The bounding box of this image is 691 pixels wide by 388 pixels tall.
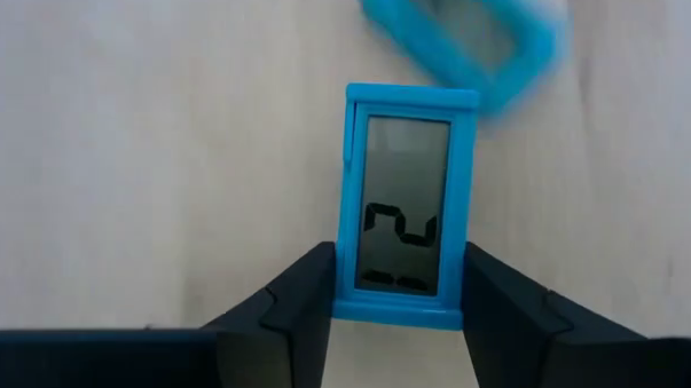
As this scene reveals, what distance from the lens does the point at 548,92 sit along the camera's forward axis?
12.7cm

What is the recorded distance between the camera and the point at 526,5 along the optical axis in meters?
0.115

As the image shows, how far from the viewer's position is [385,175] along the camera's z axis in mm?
97

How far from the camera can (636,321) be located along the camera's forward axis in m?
0.118

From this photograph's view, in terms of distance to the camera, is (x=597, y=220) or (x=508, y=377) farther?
(x=597, y=220)

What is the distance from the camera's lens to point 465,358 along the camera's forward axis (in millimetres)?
119

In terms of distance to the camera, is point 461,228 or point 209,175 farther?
point 209,175

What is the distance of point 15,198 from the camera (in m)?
0.131

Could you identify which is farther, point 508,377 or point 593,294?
point 593,294

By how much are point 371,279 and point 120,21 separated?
0.129 meters

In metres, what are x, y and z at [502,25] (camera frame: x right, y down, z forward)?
(0.052, -0.056, 0.121)

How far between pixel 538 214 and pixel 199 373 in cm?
11.8

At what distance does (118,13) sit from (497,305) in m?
0.158

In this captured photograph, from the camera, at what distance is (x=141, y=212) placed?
0.129m

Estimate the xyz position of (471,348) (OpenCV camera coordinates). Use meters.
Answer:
(0.030, 0.037, 0.087)

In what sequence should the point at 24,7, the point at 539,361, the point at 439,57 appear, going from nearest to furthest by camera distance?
the point at 539,361 → the point at 439,57 → the point at 24,7

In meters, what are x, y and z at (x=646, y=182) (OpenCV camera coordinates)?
(0.104, -0.004, 0.123)

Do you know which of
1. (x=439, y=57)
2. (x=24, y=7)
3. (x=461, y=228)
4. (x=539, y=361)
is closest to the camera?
(x=539, y=361)

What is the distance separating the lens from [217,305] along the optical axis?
0.407 ft

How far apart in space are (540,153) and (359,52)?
73mm

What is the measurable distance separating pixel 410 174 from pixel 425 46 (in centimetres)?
4.9

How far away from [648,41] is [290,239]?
5.71 inches

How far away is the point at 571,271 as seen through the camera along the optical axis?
12.1cm
